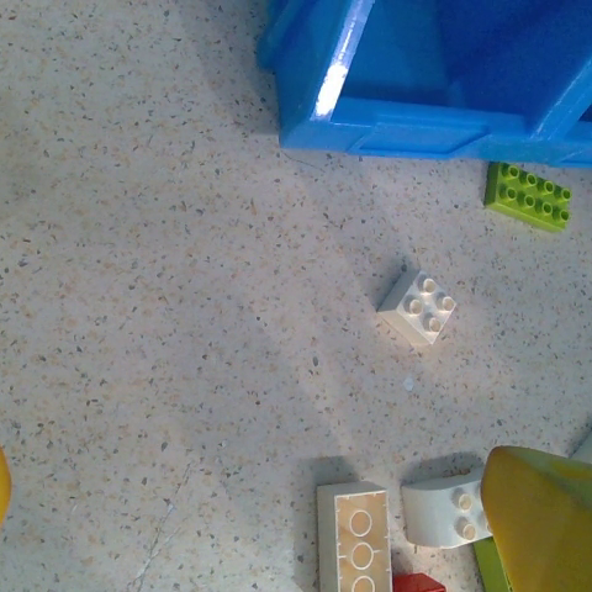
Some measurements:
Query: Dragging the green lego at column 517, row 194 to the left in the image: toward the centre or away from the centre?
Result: toward the centre
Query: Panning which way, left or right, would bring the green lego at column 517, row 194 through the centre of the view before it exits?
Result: right
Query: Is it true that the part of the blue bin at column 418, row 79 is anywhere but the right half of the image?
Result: no
